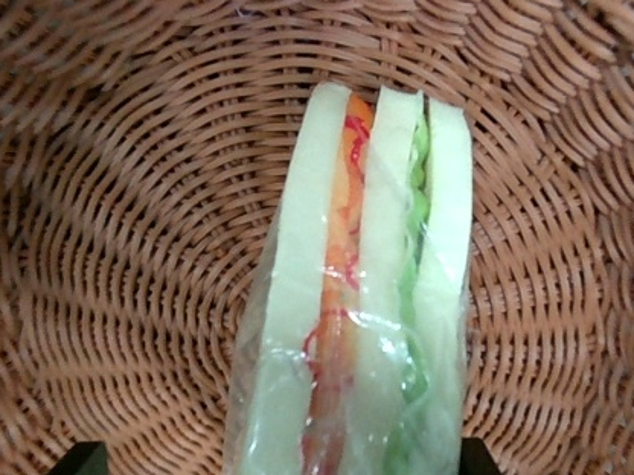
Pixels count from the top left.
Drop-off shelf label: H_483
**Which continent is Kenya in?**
Kenya is in Africa.

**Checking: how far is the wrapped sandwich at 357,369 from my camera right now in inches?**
5.1

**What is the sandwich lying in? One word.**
Basket

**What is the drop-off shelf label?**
H_483

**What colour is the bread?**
Pale white

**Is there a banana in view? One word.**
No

